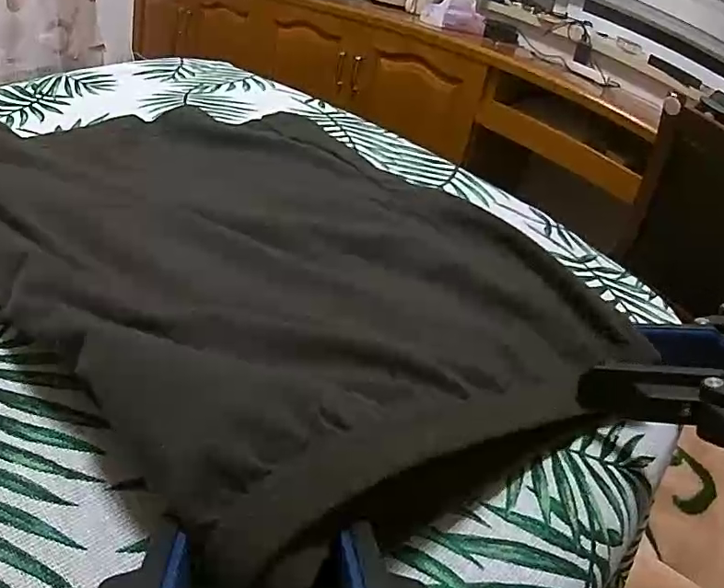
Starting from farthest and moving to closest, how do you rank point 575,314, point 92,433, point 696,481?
point 696,481
point 575,314
point 92,433

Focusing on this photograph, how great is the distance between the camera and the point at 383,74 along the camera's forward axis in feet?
4.512

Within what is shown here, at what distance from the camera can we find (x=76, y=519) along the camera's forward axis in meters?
0.111

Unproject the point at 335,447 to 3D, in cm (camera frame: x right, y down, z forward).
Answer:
(-0.5, 3.3, 12.0)

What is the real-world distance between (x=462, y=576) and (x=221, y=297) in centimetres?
9.6

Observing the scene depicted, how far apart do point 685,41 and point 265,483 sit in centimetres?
165.1

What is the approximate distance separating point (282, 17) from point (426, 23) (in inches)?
16.29

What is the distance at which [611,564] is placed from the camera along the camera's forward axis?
0.147 meters

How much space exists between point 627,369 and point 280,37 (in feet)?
5.171

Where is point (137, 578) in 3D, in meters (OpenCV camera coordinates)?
(-0.039, 0.050, 0.086)

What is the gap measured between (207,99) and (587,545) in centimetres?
34.4

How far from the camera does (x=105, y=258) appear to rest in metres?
0.154

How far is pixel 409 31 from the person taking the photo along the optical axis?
50.73 inches

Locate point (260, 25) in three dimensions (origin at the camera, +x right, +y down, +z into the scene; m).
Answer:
(-0.264, -0.809, 1.549)

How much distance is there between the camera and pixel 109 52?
1.868 m

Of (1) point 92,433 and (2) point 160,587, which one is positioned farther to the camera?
(1) point 92,433

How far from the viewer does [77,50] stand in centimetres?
173.7

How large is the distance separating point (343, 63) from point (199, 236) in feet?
4.570

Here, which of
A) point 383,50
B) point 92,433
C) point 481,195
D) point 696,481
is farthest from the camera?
point 383,50

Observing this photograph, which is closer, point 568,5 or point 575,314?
point 575,314

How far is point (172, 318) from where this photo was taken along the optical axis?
0.138 metres

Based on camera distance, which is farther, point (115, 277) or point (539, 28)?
point (539, 28)

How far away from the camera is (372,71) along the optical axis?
1.390m
